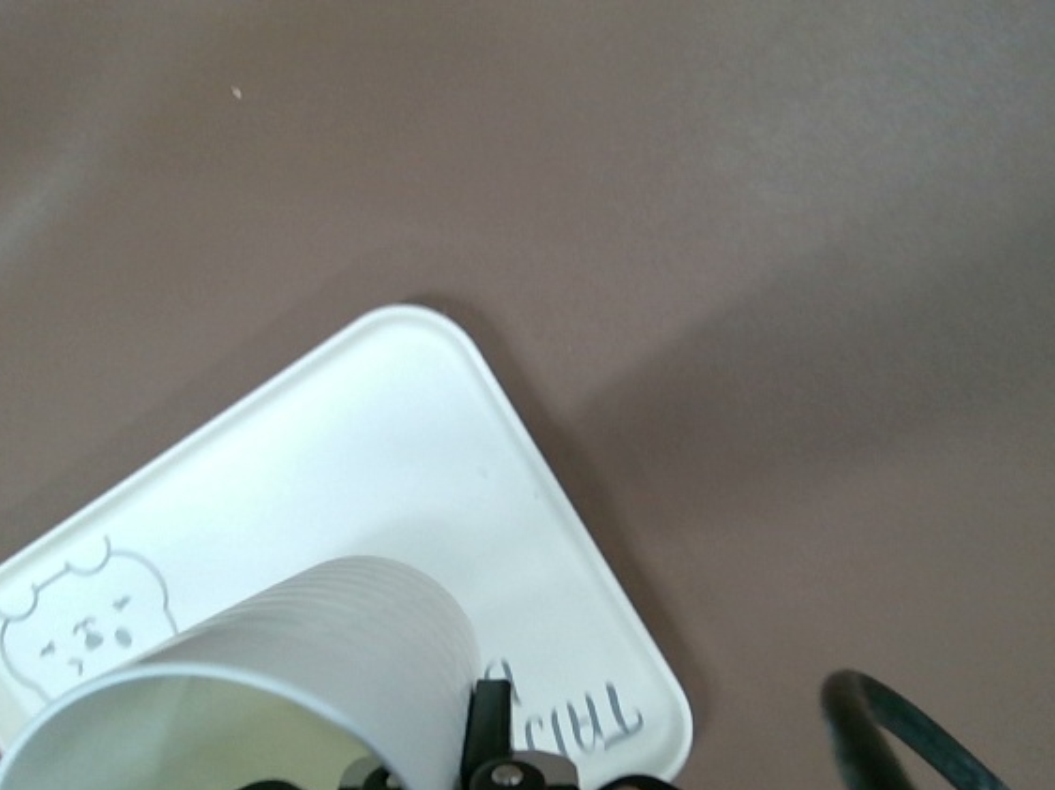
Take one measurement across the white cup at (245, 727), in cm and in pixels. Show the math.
Actual size: about 7.4 cm
Opposite edges: (26, 730), (465, 726)
Size in pixels = sqrt((465 - 26)^2 + (730 - 726)^2) = 439 px
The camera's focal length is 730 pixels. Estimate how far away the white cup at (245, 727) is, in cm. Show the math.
Distance = focal length * actual size / size in pixels = 730 * 7.4 / 439 = 12.3 cm
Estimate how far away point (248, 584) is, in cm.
32.0
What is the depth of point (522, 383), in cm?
28.4
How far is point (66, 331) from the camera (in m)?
0.313
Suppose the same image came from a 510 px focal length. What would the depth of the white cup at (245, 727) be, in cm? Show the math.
Distance = focal length * actual size / size in pixels = 510 * 7.4 / 439 = 8.6 cm
